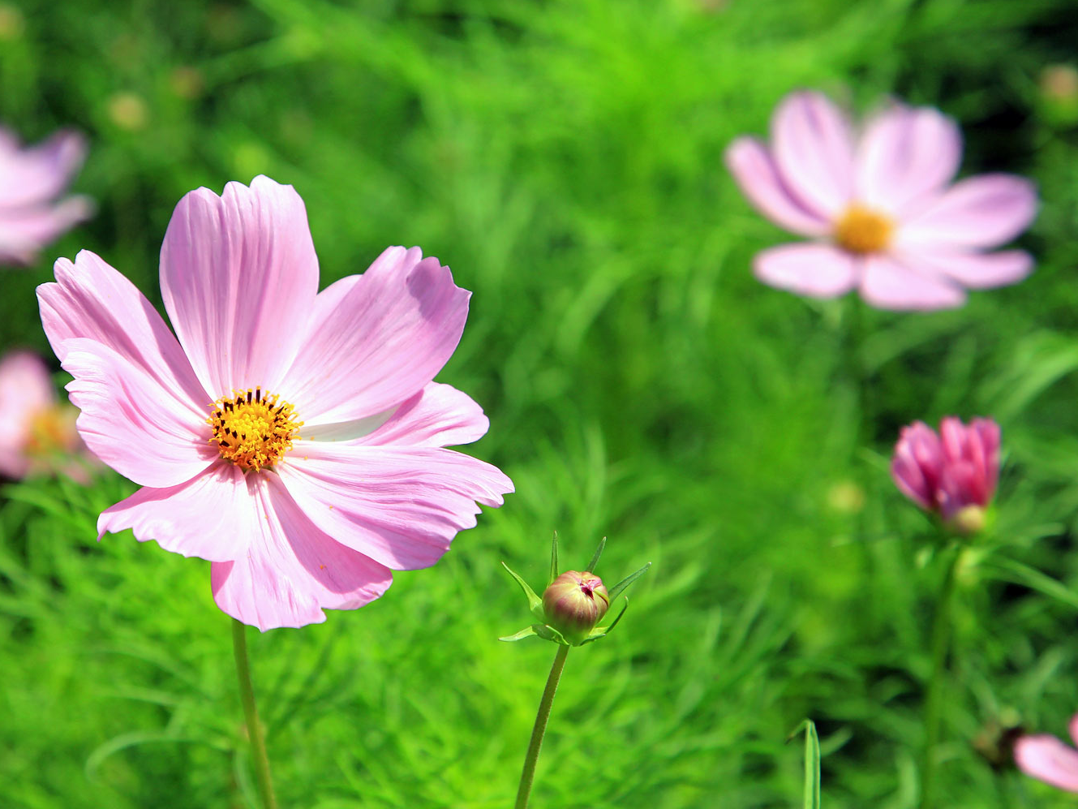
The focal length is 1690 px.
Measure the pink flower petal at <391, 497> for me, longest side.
3.5 centimeters
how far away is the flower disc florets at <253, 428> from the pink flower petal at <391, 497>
3.1 centimeters
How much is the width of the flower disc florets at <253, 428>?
1.5 centimeters
